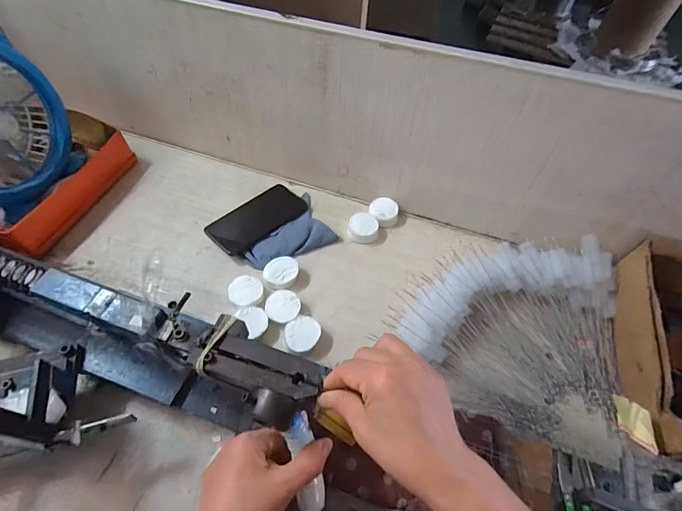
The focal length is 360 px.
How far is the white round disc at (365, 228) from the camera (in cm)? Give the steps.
Endpoints: (347, 228), (379, 228)
Physical span ≈ 5.3 cm
Span in pixels = 379 - 347 = 32 px
Depth = focal length × physical span / span in pixels = 360 × 5.3 / 32 = 59.6 cm
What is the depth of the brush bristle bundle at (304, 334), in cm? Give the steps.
Endpoints: (302, 315), (302, 354)
Physical span ≈ 5.1 cm
Span in pixels = 354 - 315 = 39 px
Depth = focal length × physical span / span in pixels = 360 × 5.1 / 39 = 47.1 cm
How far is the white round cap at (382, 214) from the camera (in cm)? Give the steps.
Endpoints: (384, 197), (384, 227)
Physical span ≈ 5.2 cm
Span in pixels = 227 - 197 = 30 px
Depth = focal length × physical span / span in pixels = 360 × 5.2 / 30 = 62.4 cm
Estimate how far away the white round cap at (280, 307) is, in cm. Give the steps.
Endpoints: (264, 307), (301, 307)
Physical span ≈ 5.1 cm
Span in pixels = 301 - 264 = 37 px
Depth = focal length × physical span / span in pixels = 360 × 5.1 / 37 = 49.6 cm
